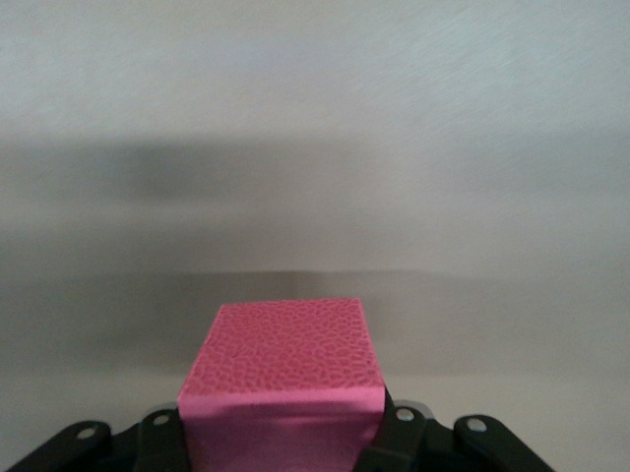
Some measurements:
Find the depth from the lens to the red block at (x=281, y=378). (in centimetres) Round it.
Approx. 11 centimetres.

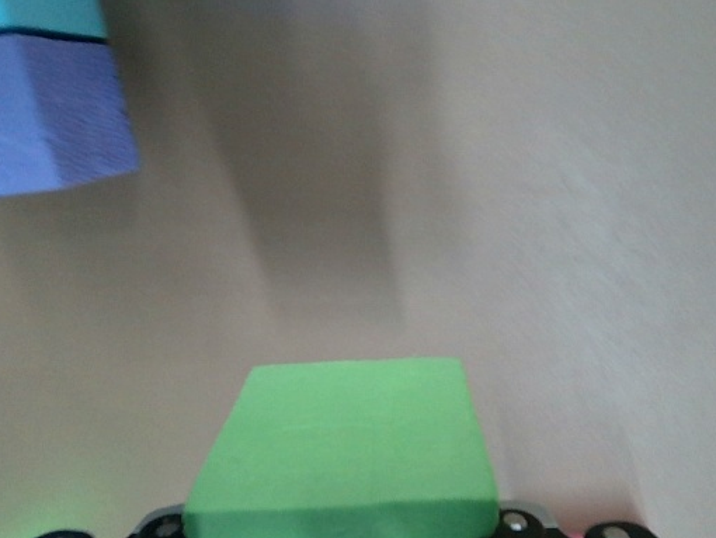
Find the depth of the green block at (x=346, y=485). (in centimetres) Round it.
Approx. 10 centimetres.

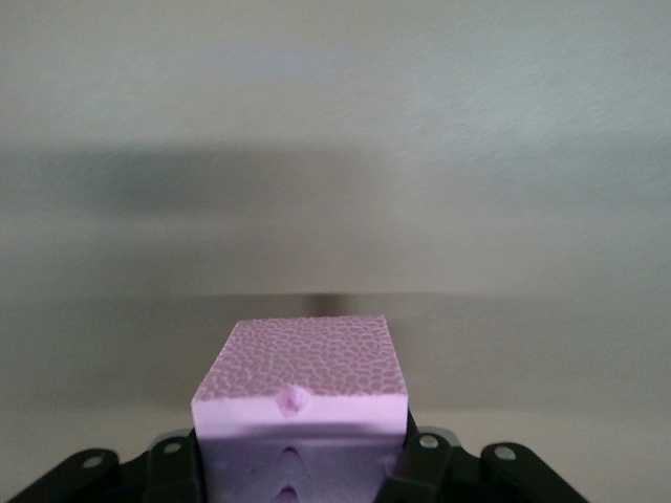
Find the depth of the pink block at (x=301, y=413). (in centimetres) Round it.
Approx. 11 centimetres.

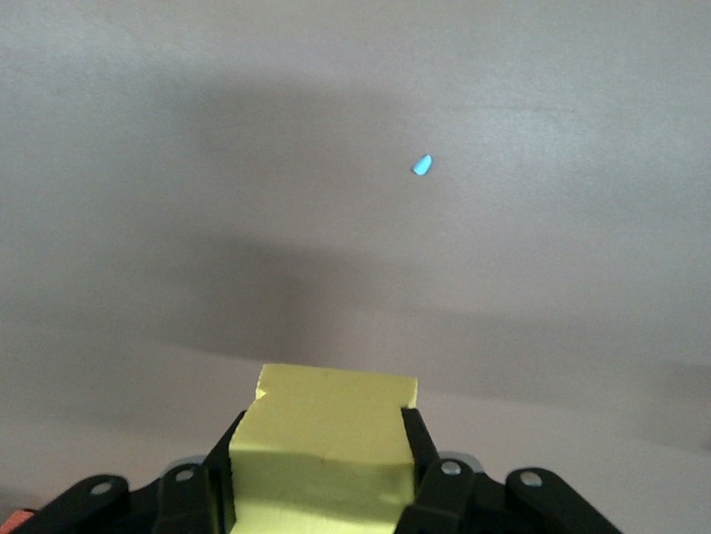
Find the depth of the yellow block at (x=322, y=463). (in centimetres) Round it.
Approx. 12 centimetres.

